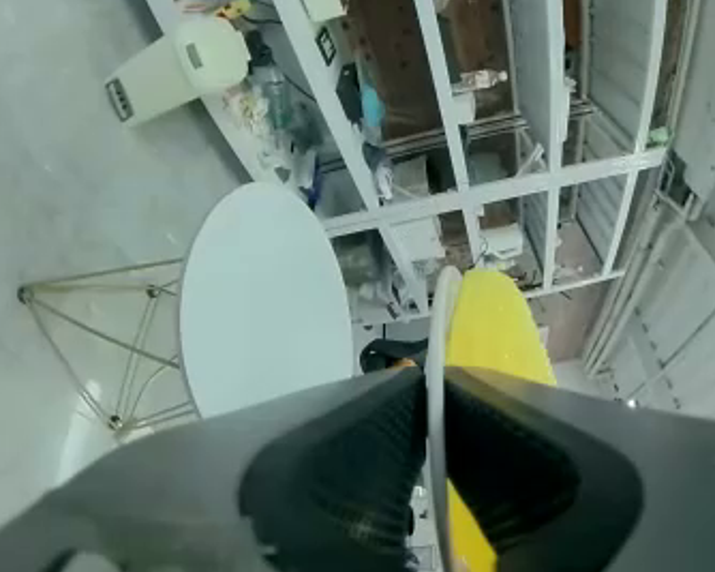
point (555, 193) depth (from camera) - 1.23m
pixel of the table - (264, 313)
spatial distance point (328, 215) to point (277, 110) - 0.70m
